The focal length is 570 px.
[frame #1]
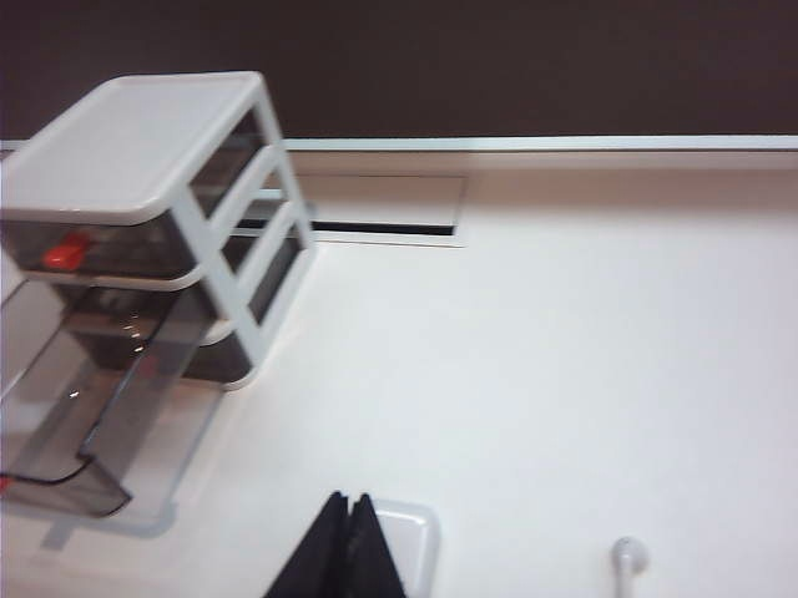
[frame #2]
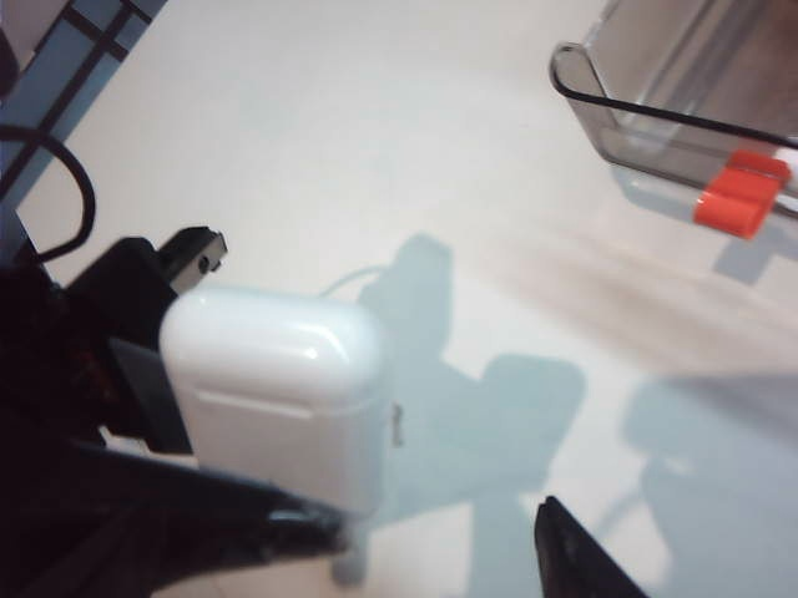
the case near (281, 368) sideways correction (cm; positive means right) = -1.2
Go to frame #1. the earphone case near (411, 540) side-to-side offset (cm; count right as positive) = +0.9
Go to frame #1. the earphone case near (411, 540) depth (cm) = 30.8
